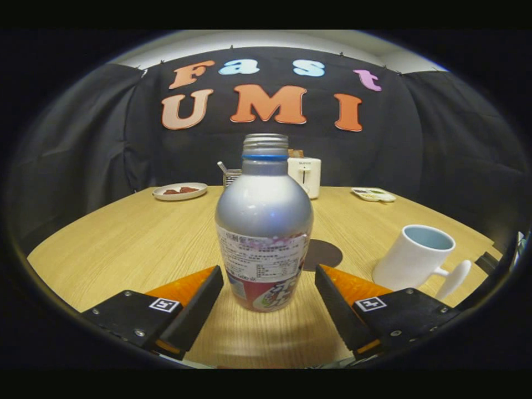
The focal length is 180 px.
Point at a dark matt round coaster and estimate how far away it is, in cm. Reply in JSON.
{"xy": [323, 254], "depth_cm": 23.5}
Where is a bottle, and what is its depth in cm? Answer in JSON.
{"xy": [264, 228], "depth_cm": 9.9}
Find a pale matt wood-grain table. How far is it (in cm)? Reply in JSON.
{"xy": [127, 244], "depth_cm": 26.6}
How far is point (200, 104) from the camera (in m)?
0.64
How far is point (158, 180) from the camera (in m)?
0.80
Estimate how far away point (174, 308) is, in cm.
6.9
